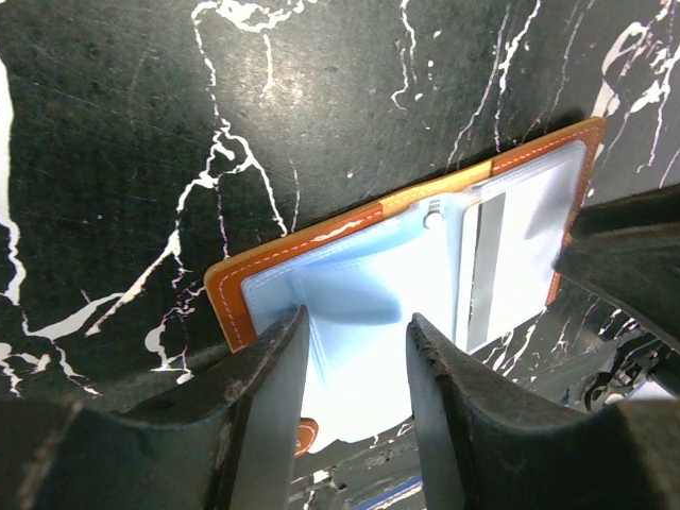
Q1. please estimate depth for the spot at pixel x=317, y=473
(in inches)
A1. The depth is 9.2 inches.

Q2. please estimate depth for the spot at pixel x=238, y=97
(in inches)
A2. The depth is 4.2 inches.

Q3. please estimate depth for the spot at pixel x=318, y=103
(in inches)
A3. The depth is 4.6 inches.

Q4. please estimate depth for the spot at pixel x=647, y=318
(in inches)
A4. The depth is 6.1 inches.

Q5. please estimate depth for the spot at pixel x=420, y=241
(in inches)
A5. The depth is 6.2 inches.

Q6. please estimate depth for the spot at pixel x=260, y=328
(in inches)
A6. The depth is 5.7 inches.

